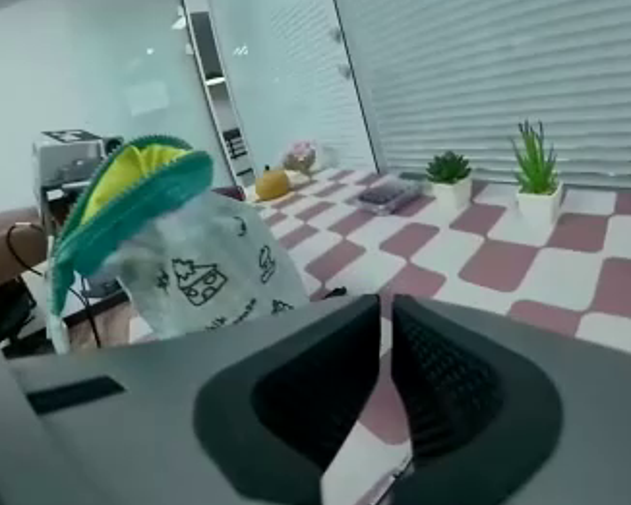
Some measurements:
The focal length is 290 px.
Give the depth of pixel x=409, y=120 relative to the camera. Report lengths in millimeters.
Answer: 568 mm
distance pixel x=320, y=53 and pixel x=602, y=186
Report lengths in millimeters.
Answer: 747 mm
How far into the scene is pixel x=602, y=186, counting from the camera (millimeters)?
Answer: 303 mm
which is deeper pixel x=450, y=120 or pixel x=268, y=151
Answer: pixel x=268, y=151
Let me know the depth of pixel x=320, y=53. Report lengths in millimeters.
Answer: 684 mm
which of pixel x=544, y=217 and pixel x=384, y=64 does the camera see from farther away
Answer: pixel x=384, y=64
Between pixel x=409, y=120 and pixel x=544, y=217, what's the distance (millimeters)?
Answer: 384 mm
